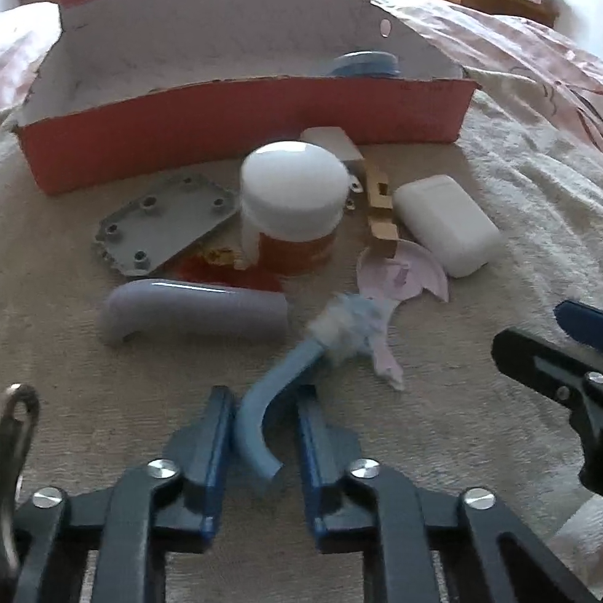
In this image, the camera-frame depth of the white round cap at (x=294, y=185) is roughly 130 mm.
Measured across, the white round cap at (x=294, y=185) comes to 39 mm.
